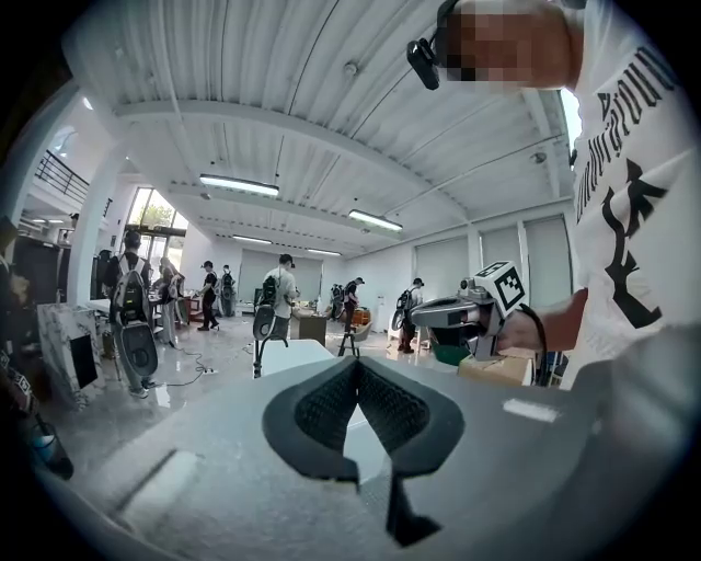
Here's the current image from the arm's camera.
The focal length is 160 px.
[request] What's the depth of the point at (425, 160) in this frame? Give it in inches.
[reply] It's roughly 70.7 in from the lens.
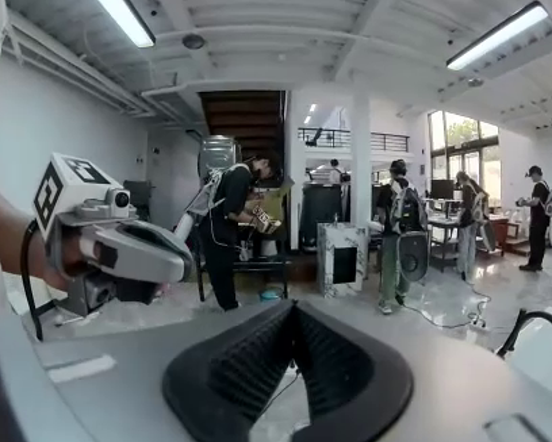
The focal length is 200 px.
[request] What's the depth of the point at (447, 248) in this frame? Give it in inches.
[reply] It's roughly 111.2 in from the lens.
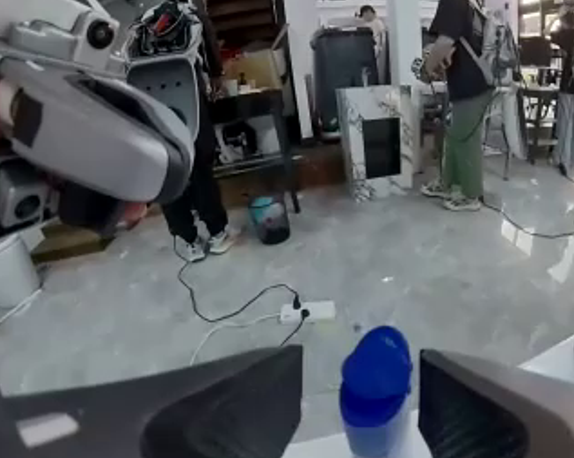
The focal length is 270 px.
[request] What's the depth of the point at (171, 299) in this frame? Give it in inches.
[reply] It's roughly 58.2 in from the lens.
